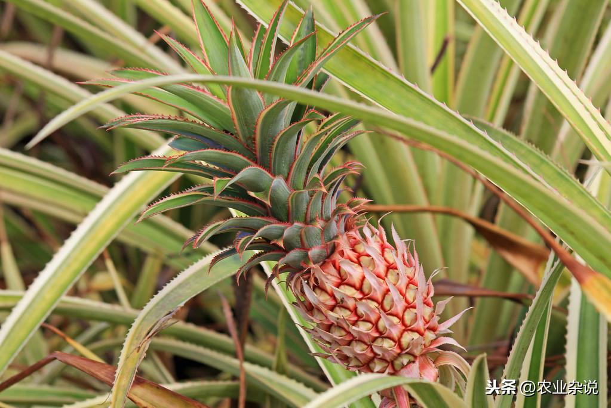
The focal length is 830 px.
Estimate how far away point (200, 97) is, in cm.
59.4
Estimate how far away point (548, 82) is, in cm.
65.5
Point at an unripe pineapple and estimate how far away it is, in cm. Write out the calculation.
Location: (372, 306)
Edge pixels: (327, 257), (436, 378)
Apparent size = √((436 - 327)² + (378 - 257)²) = 163 px
Physical size ≈ 12.0 cm
Depth = focal length · physical size / apparent size = 830 · 12.0 / 163 = 61.1 cm
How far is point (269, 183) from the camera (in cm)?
60.4
